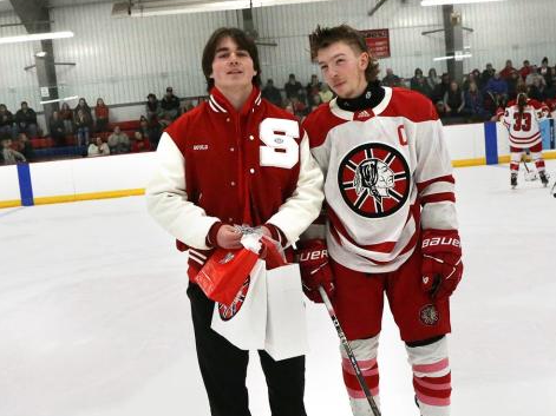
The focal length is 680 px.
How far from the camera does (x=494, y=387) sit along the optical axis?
2.44 m

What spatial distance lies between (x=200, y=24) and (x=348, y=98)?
13.7m

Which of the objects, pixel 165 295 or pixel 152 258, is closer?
pixel 165 295

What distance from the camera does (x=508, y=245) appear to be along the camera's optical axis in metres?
5.03

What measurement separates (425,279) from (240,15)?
13325mm

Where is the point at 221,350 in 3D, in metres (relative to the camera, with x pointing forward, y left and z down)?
(1.78, 0.15, 0.37)

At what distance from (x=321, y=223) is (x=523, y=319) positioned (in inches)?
68.7

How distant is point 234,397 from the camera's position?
1.81 metres

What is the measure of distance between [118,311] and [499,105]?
29.0 feet

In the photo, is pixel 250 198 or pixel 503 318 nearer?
pixel 250 198

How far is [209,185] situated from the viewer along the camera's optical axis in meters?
1.73

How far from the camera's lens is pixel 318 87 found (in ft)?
44.8

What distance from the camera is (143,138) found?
1254 cm

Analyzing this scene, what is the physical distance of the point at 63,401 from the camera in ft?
8.68

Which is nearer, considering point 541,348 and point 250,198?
point 250,198

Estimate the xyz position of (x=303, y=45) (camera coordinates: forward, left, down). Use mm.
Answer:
(14763, -558, -3494)

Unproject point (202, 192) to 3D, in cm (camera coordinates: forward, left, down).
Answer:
(174, 19, -4)

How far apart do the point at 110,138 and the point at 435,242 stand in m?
11.1

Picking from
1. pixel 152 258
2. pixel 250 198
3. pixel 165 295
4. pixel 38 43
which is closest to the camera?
pixel 250 198

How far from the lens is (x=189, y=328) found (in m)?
3.49

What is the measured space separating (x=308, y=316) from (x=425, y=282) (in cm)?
180

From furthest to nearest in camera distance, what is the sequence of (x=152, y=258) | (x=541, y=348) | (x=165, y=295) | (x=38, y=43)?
1. (x=38, y=43)
2. (x=152, y=258)
3. (x=165, y=295)
4. (x=541, y=348)

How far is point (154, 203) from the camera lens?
5.61ft
